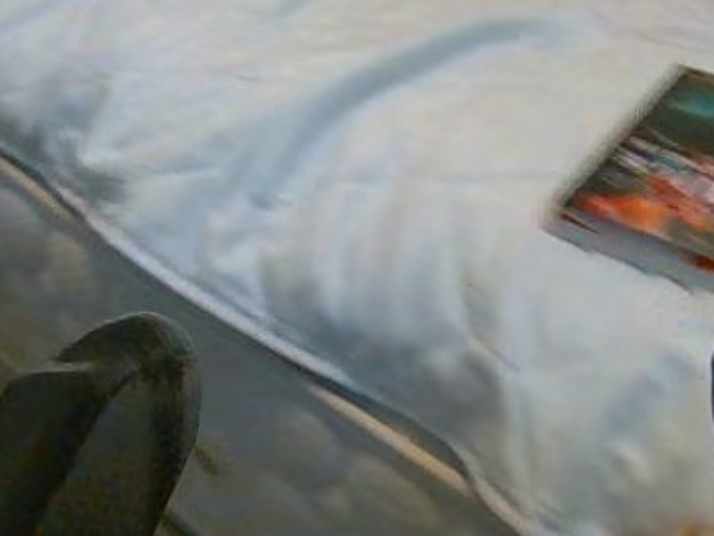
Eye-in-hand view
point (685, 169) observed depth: 41.1 cm
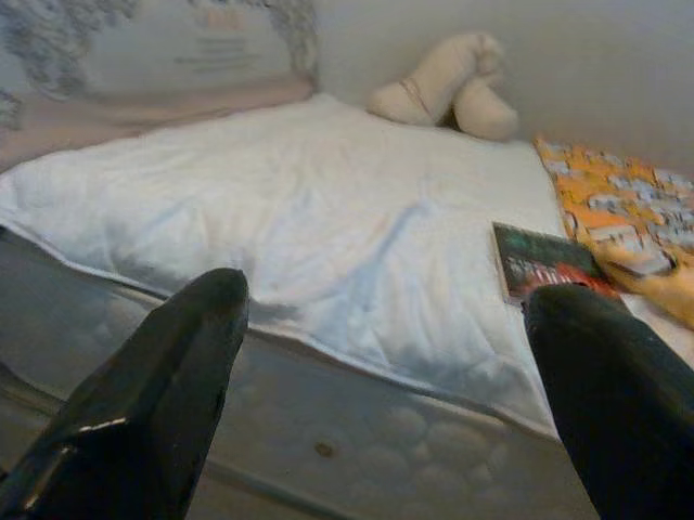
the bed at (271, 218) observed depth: 61.0 cm
